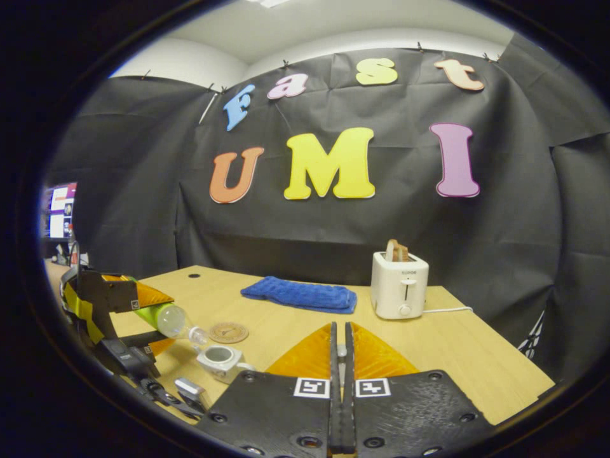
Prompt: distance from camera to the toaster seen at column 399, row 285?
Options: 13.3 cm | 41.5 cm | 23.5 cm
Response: 41.5 cm

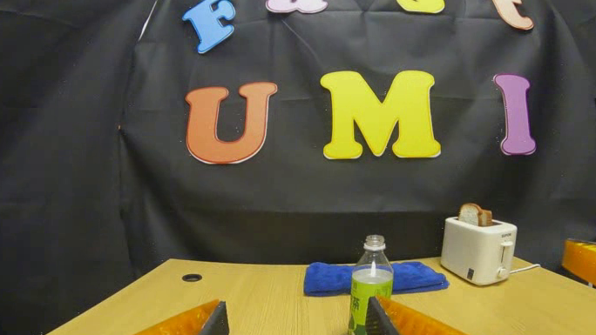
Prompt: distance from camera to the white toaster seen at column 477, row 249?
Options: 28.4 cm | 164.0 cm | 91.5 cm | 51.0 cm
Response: 51.0 cm

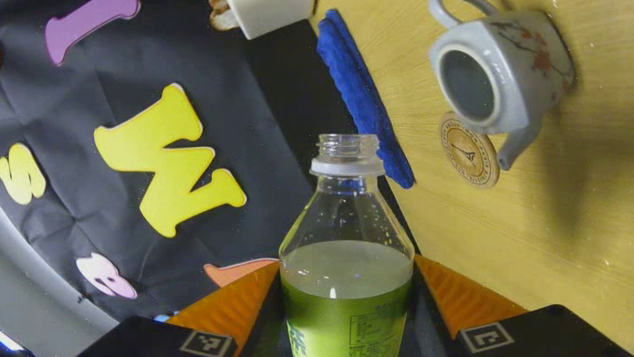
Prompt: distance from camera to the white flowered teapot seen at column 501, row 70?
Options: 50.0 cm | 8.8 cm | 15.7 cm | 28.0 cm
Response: 8.8 cm

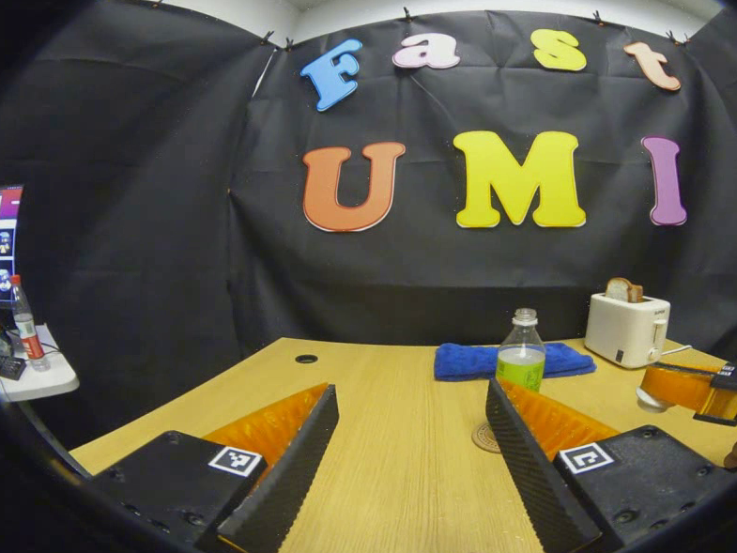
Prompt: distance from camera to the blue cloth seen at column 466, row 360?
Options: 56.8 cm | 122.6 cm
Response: 56.8 cm

